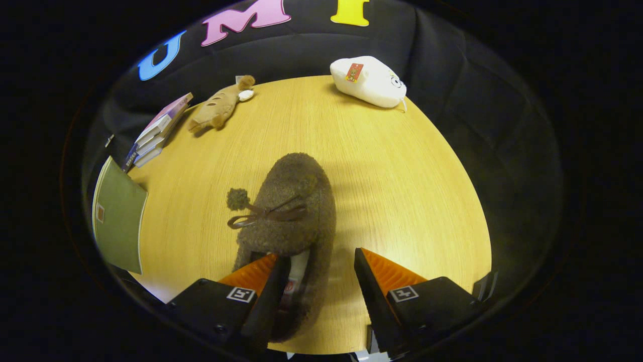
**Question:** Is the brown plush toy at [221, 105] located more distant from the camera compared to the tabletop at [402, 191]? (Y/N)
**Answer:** Y

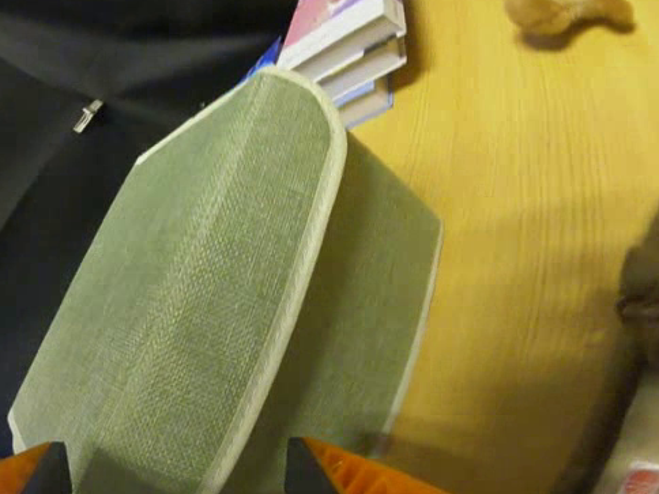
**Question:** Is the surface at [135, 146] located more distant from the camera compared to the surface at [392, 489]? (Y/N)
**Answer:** Y

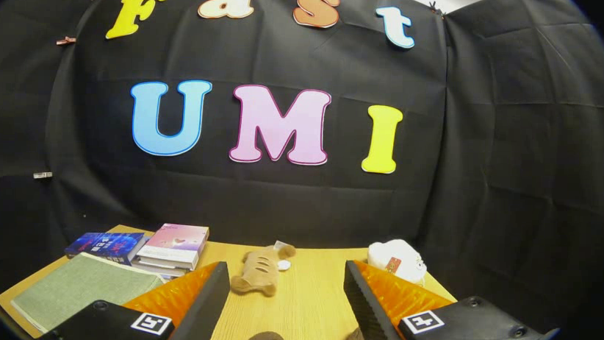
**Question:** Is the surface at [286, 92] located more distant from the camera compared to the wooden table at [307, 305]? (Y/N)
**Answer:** Y

